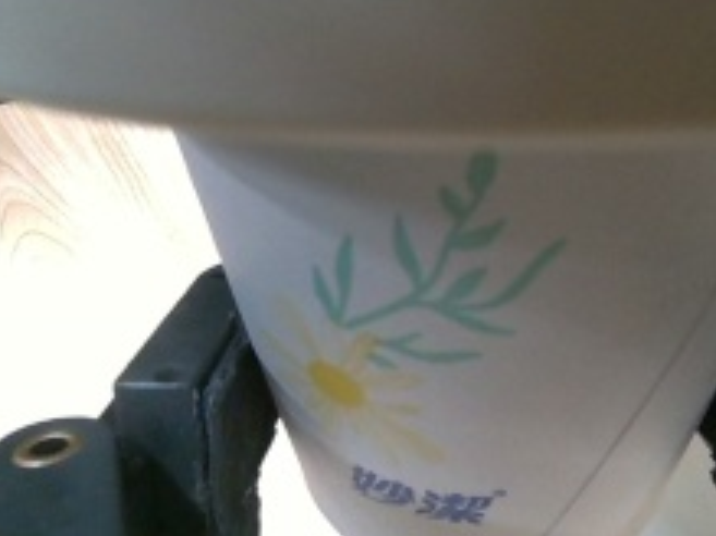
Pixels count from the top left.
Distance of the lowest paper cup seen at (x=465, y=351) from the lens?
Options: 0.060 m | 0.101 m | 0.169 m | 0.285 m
0.060 m
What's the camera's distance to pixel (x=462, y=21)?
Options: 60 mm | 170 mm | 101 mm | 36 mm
36 mm
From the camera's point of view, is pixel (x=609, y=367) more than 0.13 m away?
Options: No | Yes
No
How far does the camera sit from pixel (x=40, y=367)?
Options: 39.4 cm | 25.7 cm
25.7 cm
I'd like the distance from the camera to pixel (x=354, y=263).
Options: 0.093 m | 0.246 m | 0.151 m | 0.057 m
0.057 m
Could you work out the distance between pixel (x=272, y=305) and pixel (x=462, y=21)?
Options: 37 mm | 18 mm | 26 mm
37 mm
